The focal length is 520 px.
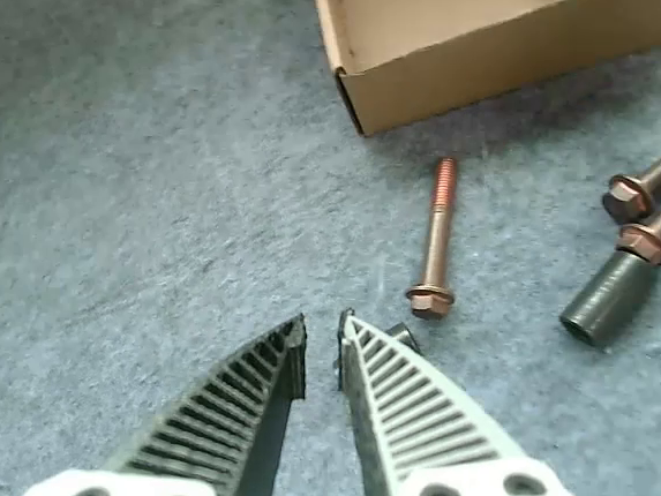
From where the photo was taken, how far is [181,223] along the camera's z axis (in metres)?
0.279

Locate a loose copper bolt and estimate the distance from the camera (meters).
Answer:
(434, 238), 0.223 meters

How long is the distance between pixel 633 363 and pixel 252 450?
0.162 meters

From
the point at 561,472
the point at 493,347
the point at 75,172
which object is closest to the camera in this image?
the point at 561,472

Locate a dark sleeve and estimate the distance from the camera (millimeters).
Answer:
(601, 299), 189 millimeters

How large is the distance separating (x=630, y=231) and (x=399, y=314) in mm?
95

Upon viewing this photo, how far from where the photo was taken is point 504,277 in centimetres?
21.7

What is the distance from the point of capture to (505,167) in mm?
233

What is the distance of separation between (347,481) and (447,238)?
4.25 inches

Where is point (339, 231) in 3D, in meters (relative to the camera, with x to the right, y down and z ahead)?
(0.004, -0.008, 0.248)

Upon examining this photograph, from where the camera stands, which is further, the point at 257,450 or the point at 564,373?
the point at 564,373

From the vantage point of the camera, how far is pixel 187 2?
34.0 cm

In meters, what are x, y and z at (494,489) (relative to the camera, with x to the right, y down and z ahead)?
(0.023, 0.035, 0.075)

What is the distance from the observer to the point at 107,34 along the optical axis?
354mm

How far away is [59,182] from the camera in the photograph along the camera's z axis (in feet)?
1.046

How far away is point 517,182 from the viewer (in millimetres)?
228

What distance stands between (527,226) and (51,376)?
24.5 cm

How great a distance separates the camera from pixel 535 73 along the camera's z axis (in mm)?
235

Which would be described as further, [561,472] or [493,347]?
[493,347]
